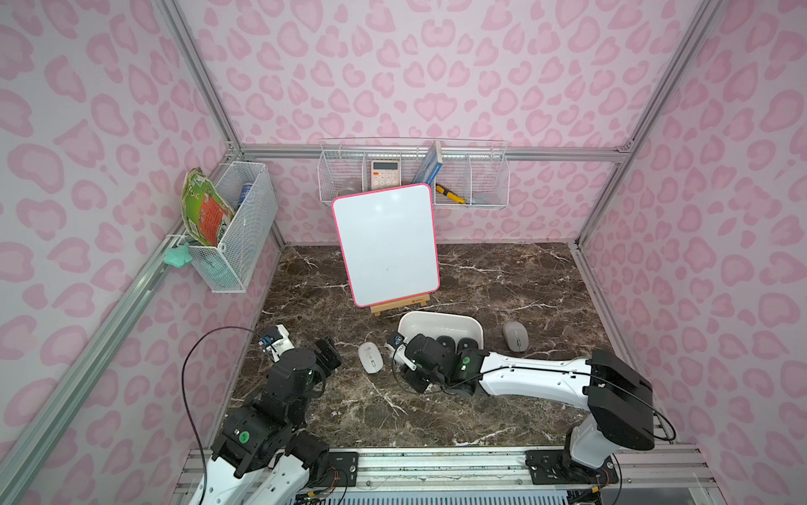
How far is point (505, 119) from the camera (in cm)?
91.5
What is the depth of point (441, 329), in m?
0.99
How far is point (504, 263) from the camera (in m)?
1.17
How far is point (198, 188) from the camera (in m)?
0.73
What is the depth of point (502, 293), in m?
1.08
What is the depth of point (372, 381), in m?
0.89
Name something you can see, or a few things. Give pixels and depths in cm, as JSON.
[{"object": "white mesh side basket", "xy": [230, 267], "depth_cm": 74.7}, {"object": "blue book", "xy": [430, 167], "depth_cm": 89.2}, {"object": "green red snack bag", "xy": [206, 212], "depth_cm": 75.6}, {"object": "yellow utility knife", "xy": [452, 195], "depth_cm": 99.4}, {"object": "pink framed whiteboard", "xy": [385, 259], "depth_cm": 95.3}]
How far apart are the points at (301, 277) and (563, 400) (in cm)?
92.1
